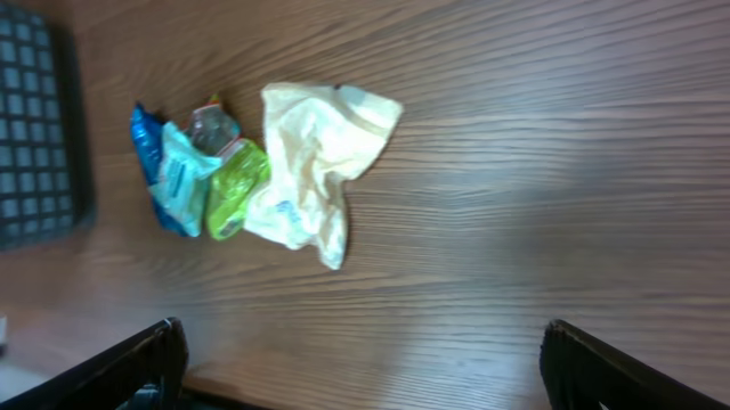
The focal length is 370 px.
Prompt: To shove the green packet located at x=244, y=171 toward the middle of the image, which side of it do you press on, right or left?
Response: Left

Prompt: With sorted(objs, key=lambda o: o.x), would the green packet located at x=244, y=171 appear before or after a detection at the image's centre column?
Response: Before

